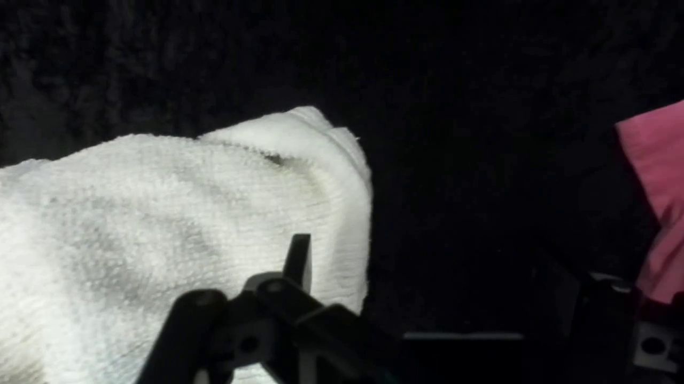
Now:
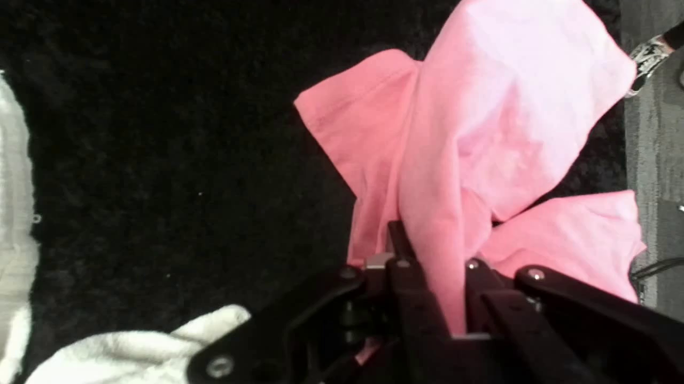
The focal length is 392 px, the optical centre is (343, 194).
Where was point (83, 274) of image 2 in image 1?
[399, 307]
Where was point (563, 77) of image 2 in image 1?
out of view
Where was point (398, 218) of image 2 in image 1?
moved
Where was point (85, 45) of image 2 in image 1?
[405, 102]
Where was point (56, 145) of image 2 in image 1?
[380, 194]
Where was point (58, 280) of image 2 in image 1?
[380, 308]
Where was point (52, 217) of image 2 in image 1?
[376, 255]
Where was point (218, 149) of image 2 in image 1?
[522, 209]
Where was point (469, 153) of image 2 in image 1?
out of view
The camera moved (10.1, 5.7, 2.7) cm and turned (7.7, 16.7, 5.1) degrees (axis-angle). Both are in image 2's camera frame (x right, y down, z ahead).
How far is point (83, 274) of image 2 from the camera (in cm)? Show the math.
Match in image 1: (399, 307)
Lens distortion: small
Without the rotation = (399, 307) rotated by (-7.7, -16.7, -5.1) degrees = (297, 366)
Parallax in x = 297 − 83 = 214 px
Pixels from centre = 297 − 343 = -46 px
Depth = (focal length × move right − pixels from centre × move ahead) ÷ parallax = (392 × 10.1 − (-46) × 2.7) ÷ 214 = (3959.2 − (-124.2)) ÷ 214 = 4083.4 ÷ 214 = 19.1 cm
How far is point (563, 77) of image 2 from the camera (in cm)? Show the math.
Match in image 1: out of view, so can't triangulate
Depth by eye ≈ 19.3 cm
